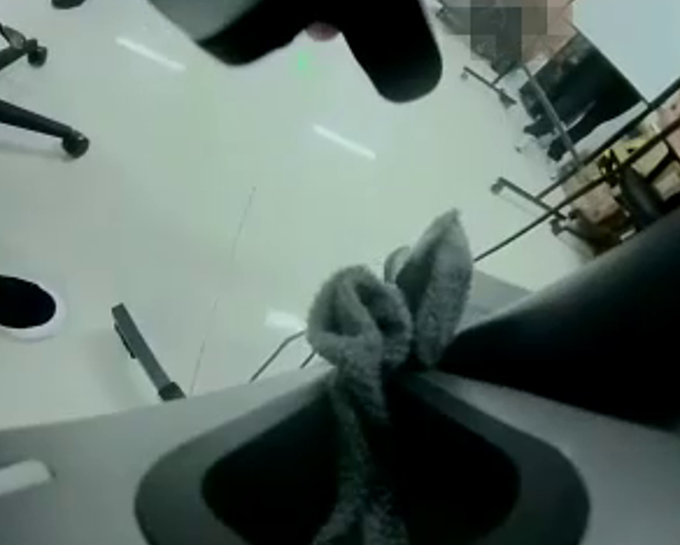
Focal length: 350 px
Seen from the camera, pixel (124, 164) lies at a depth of 818 mm.
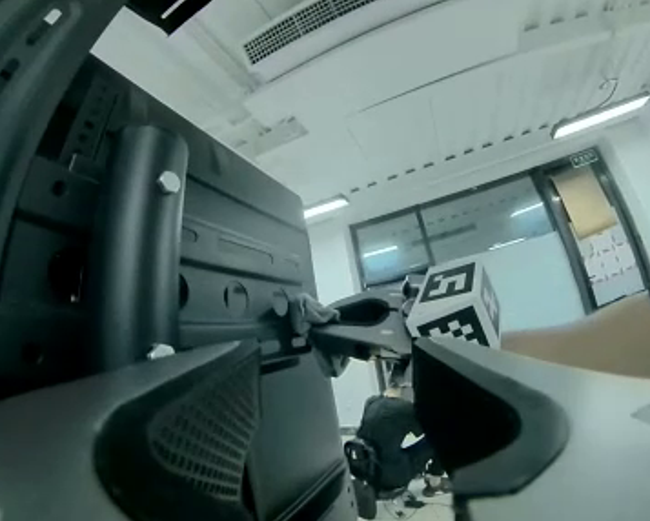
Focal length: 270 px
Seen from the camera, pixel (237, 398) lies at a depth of 83 mm.
